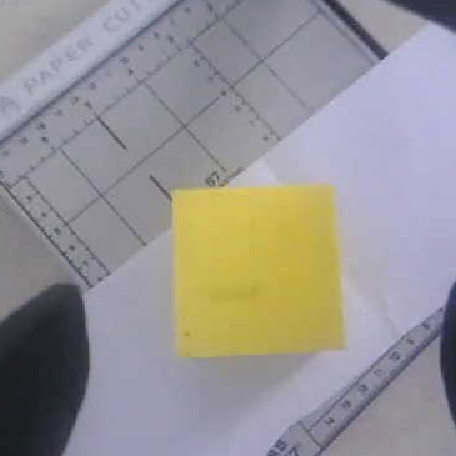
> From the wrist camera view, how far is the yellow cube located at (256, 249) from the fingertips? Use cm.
Approximately 10.0 cm.
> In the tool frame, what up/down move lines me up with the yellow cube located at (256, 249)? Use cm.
Move 2.1 cm down.
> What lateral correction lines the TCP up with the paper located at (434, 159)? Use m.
Something like 0.088 m to the right.
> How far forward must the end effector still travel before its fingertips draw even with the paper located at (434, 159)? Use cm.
Estimated 17.9 cm.
